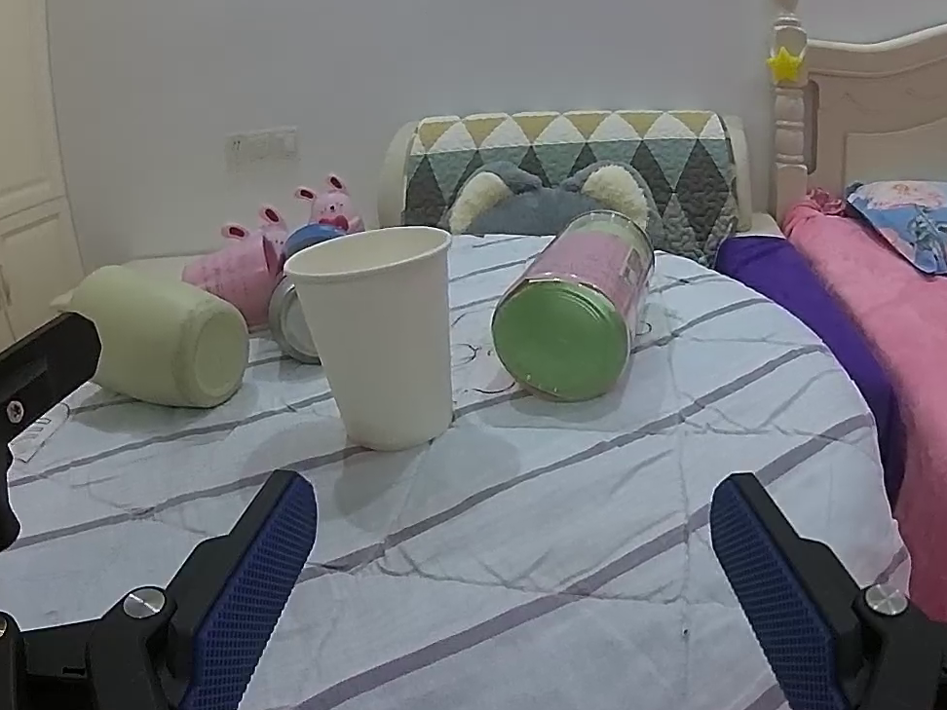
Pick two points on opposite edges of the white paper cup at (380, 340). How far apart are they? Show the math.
Physical size ~ 5.7 cm
Endpoints: (319, 354), (449, 325)
Size in the image = sqrt((449 - 319)**2 + (354 - 325)**2) = 133 px
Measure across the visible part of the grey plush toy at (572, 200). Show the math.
Physical size ~ 35.8 cm
Endpoints: (458, 195), (652, 204)
Size in the image = sqrt((652 - 458)**2 + (204 - 195)**2) = 194 px
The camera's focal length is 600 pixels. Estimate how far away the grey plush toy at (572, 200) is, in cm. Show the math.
Depth = focal length * physical size / size in the image = 600 * 35.8 / 194 = 110.7 cm
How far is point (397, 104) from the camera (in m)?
1.36
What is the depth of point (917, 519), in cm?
48.5
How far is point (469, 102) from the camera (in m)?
1.32
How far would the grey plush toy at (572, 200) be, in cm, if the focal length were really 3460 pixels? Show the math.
Depth = focal length * physical size / size in the image = 3460 * 35.8 / 194 = 638.5 cm
